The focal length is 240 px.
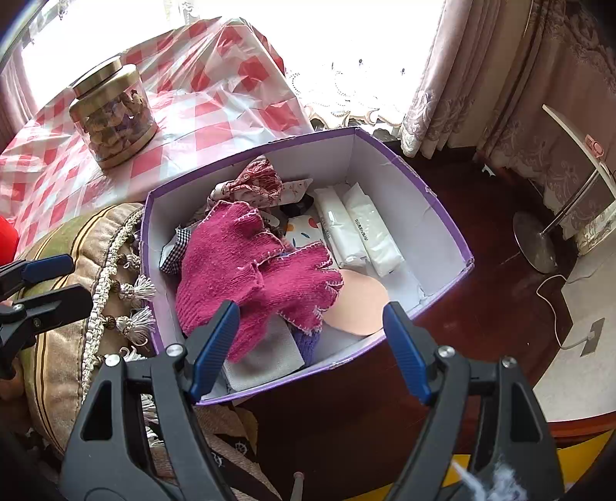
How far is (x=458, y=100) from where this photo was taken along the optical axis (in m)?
0.824

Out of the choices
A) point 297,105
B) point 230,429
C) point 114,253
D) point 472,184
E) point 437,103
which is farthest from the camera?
point 472,184

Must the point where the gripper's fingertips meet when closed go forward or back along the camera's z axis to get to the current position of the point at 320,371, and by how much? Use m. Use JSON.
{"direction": "forward", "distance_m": 0.023}

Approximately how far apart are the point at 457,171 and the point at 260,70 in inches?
52.04

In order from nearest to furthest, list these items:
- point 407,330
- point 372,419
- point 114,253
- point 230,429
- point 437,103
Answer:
point 407,330 → point 114,253 → point 230,429 → point 372,419 → point 437,103

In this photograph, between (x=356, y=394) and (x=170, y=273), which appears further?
(x=356, y=394)

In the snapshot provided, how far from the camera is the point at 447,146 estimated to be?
3.832 feet

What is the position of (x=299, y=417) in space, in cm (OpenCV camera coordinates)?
(-4.1, 57.2, 60.6)

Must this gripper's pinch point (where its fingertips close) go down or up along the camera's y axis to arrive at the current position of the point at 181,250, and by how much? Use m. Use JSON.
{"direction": "up", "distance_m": 0.025}

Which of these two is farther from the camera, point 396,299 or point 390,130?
point 390,130

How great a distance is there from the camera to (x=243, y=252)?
0.221 metres

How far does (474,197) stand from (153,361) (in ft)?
4.780

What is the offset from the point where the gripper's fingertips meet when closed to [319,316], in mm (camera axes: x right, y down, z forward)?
(7, 41, 101)

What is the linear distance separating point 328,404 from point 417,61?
146.7 cm

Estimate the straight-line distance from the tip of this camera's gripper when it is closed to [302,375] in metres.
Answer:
0.066

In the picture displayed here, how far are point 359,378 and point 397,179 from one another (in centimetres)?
66.4

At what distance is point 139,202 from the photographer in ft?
0.843

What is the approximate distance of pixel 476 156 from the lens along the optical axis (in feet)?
4.145

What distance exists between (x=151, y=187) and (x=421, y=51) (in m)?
1.197

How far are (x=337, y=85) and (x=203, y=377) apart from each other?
1048mm

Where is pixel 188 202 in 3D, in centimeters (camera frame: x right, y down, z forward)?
(-16.2, -4.8, 27.8)

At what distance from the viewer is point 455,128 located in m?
1.034

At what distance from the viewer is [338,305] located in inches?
11.05

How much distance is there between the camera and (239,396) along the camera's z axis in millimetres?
139

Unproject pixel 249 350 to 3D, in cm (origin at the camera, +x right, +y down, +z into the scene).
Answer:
(-5.2, 9.4, 18.0)

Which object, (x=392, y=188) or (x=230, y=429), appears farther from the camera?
(x=392, y=188)

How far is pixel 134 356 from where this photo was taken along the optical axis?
4.81 inches
